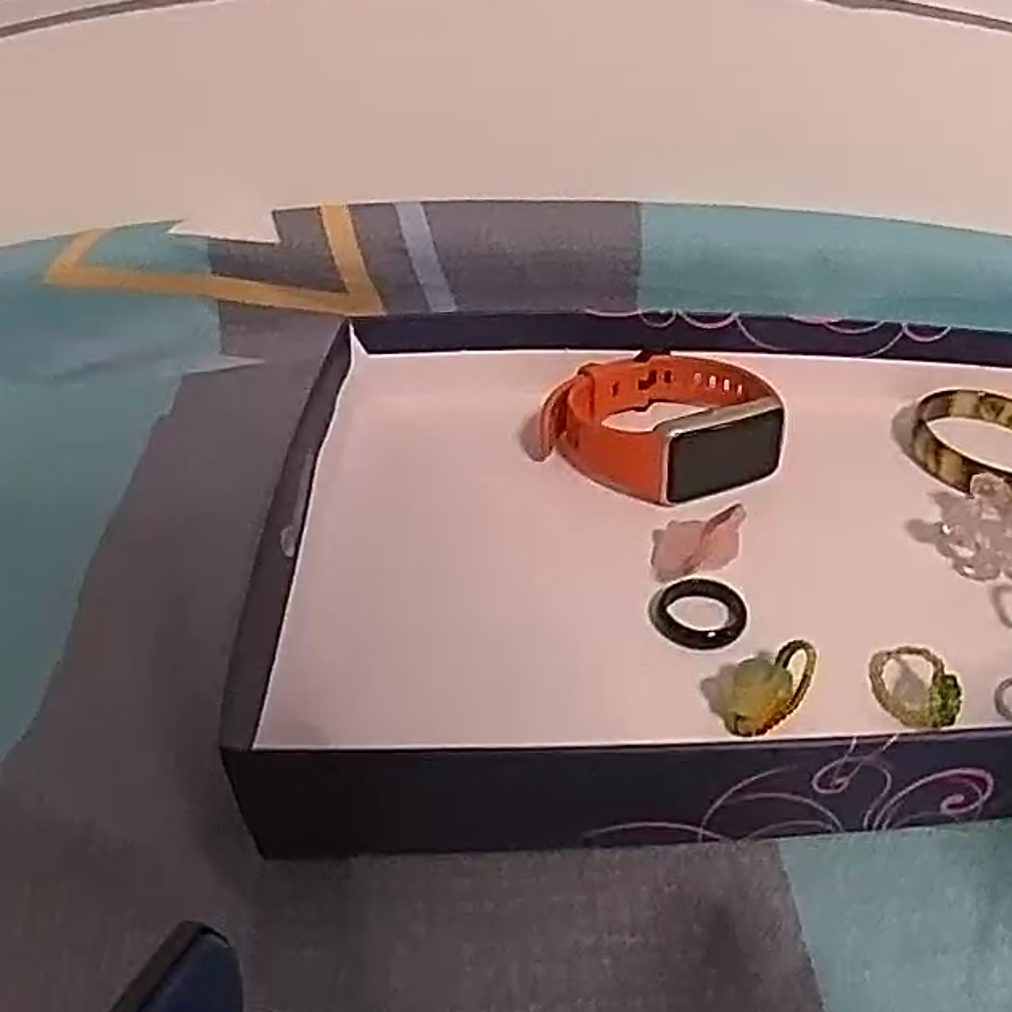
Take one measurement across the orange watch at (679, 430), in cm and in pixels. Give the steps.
Physical span ≈ 7.1 cm
Opposite edges: (539, 410), (781, 445)
Apparent span = √((781 - 539)² + (445 - 410)²) = 245 px
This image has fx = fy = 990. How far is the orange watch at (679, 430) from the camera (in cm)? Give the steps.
Distance = focal length × physical span / apparent span = 990 × 7.1 / 245 = 28.7 cm
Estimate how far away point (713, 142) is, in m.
0.35
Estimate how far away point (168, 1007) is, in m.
0.09
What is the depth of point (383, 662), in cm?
22.3
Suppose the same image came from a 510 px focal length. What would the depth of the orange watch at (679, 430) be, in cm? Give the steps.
Distance = focal length × physical span / apparent span = 510 × 7.1 / 245 = 14.8 cm
